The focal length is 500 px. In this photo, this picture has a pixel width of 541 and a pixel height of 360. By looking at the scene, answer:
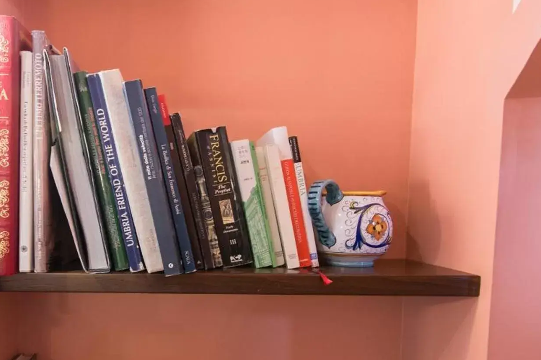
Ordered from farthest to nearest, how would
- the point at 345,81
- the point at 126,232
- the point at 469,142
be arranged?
the point at 345,81 > the point at 469,142 > the point at 126,232

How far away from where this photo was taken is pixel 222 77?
109cm

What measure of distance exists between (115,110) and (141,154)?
0.08m

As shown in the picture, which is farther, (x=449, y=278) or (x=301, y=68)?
(x=301, y=68)

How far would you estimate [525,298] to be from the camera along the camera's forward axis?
89cm

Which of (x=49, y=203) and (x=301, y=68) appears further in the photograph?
(x=301, y=68)

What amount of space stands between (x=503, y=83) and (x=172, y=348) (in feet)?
2.57

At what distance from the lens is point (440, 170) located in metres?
1.04

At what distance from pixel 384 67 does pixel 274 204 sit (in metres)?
0.45

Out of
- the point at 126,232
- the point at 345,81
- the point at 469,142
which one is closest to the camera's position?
the point at 126,232

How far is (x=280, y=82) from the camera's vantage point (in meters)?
1.12

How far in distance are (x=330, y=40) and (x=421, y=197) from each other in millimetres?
383

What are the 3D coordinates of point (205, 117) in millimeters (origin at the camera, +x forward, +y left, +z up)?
(1082, 144, 131)

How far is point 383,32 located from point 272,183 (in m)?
0.48

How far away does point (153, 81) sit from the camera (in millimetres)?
1065

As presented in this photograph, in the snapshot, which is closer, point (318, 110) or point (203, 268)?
point (203, 268)

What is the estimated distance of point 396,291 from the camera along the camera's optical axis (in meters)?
0.83

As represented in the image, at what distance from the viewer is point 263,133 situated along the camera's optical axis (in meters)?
1.10

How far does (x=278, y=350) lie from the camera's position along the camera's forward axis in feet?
3.55

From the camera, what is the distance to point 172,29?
1.08m

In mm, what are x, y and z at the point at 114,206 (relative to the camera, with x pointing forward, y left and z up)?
(768, 249, -42)

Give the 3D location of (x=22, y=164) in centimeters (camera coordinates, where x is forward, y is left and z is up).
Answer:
(74, 39, 2)

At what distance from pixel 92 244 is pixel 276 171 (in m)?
0.34
